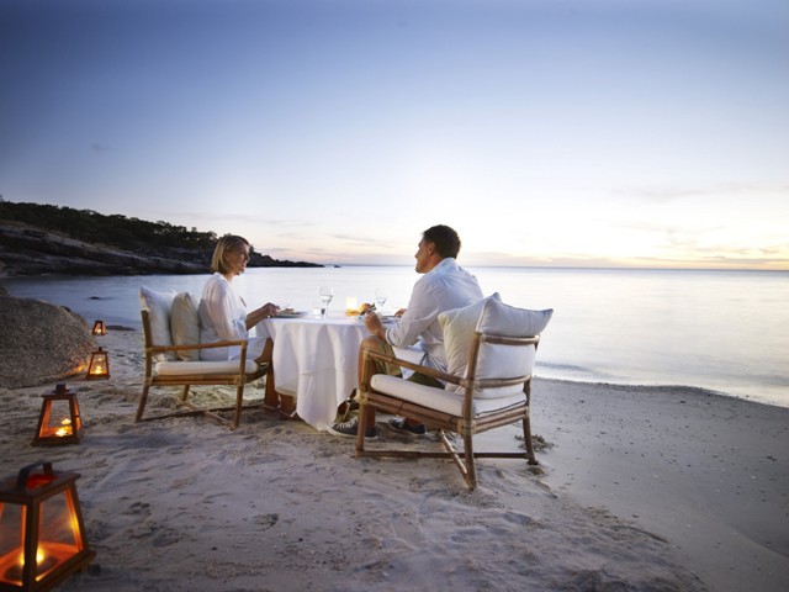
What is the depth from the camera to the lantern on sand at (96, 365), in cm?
544.1
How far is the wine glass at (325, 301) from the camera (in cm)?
423.0
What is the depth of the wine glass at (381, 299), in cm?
430.5
